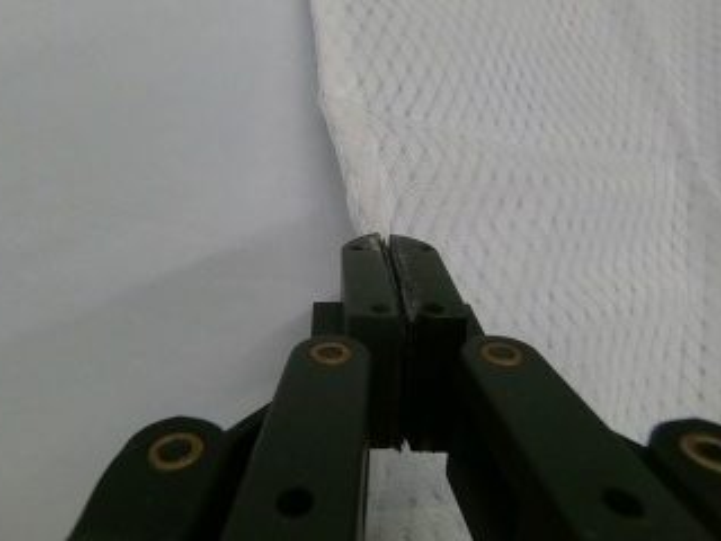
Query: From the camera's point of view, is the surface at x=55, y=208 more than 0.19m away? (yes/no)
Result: no
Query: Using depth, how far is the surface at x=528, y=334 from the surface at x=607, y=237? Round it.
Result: I get 0.05m.
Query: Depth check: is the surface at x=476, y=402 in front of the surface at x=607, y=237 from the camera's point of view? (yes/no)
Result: yes
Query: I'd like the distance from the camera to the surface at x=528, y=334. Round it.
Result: Close to 0.16m.
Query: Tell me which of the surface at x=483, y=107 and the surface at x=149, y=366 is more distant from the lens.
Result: Farther: the surface at x=483, y=107
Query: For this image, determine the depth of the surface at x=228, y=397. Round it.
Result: About 0.11m from the camera.
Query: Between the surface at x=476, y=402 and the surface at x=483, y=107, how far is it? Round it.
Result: Looks like 0.13m.
